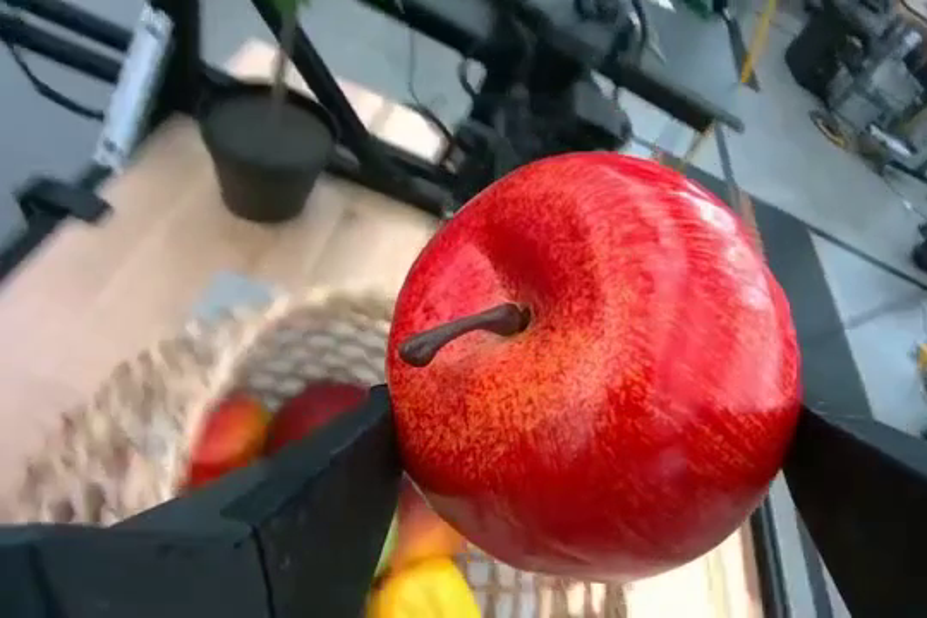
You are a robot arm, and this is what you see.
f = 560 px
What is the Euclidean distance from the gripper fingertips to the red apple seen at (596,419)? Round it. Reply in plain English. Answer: Distance from the claw tips to the red apple seen at (596,419) is estimated at 3 cm.
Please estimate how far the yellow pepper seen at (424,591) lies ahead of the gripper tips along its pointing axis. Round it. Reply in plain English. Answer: For the fingertips to be even with the yellow pepper seen at (424,591), the arm must advance 18 cm.
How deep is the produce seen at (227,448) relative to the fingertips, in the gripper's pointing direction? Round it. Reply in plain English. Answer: Depth-wise, along the approach, the produce seen at (227,448) lies in front of the fingers by 22 cm.
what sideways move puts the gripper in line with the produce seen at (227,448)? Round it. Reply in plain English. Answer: The left/right gap between the gripper fingers and the produce seen at (227,448) measures 22 cm to the left.
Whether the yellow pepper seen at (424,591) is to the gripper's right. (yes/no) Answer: no
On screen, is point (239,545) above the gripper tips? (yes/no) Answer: No.
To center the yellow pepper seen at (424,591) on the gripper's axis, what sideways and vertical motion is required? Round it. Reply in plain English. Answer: The in-plane displacement from the gripper axis to the yellow pepper seen at (424,591) amounts to 9 cm to the left and 24 cm down.
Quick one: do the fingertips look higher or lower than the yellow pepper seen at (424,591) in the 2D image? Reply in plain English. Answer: In the 2D image, the fingertips appear higher than the yellow pepper seen at (424,591).
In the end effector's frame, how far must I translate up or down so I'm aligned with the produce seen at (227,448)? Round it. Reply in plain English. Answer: The gripper's vertical error to the produce seen at (227,448), expressed in its own frame, is 16 cm down.
